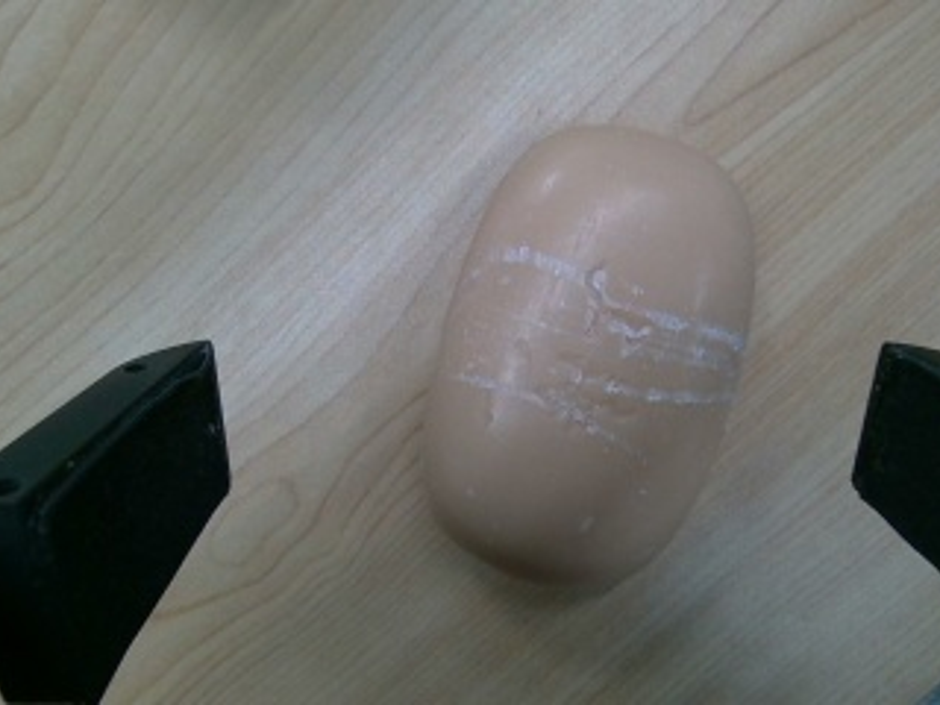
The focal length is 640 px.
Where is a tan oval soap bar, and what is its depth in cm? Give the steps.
Location: (583, 389)
Edge pixels: (535, 578), (646, 133)
Size in pixels = sqrt((646 - 535)^2 + (578 - 133)^2) = 459 px
Physical size: about 9.0 cm
Distance from the camera = focal length * physical size / size in pixels = 640 * 9.0 / 459 = 12.5 cm
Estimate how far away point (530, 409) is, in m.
0.117
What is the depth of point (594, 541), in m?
0.119
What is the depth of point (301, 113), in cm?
14.8
